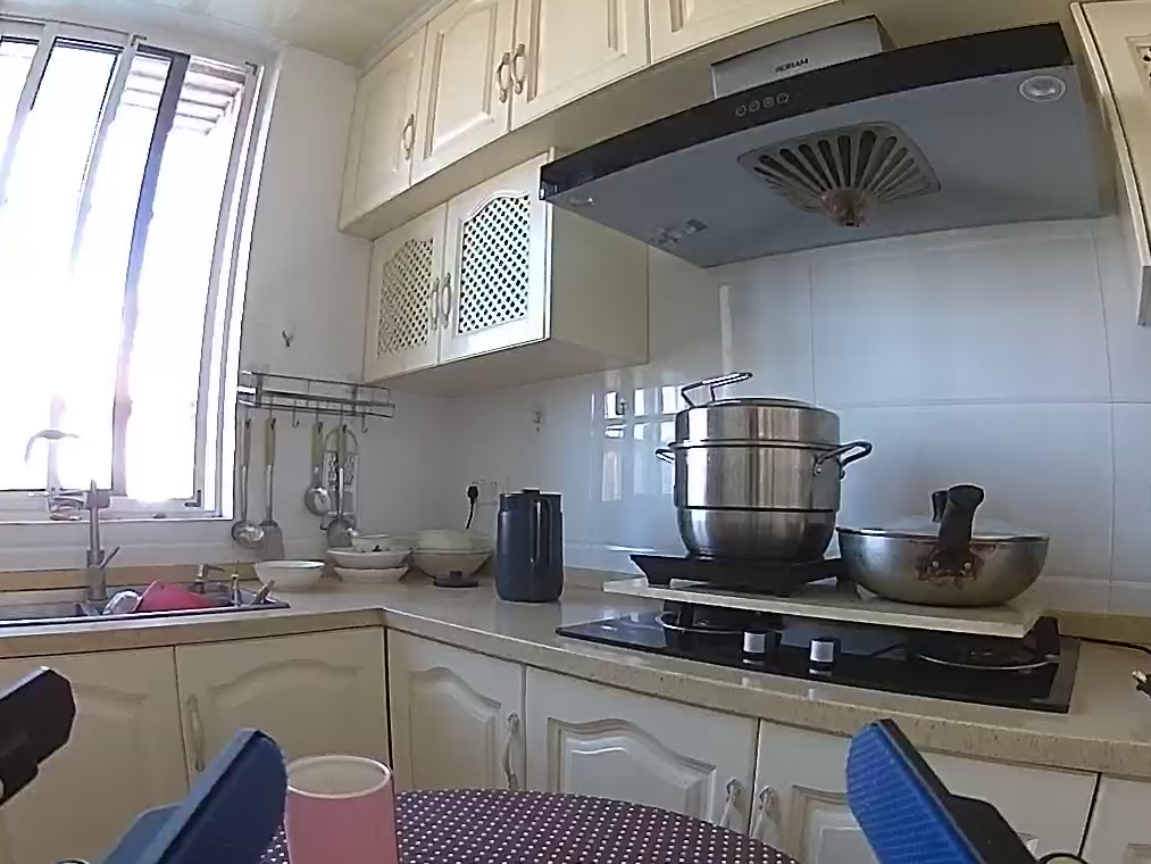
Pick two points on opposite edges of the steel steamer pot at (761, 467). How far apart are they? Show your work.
Actual size ≈ 27.7 cm
Opposite edges: (674, 443), (836, 514)
Size in the image = √((836 - 674)² + (514 - 443)²) = 177 px
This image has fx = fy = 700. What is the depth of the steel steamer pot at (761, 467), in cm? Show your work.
Depth = focal length · actual size / size in the image = 700 · 27.7 / 177 = 109.5 cm
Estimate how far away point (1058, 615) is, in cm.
94.7
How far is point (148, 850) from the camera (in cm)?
7.3
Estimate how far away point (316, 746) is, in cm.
121.3
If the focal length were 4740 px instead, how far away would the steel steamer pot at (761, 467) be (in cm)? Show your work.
Depth = focal length · actual size / size in the image = 4740 · 27.7 / 177 = 741.8 cm
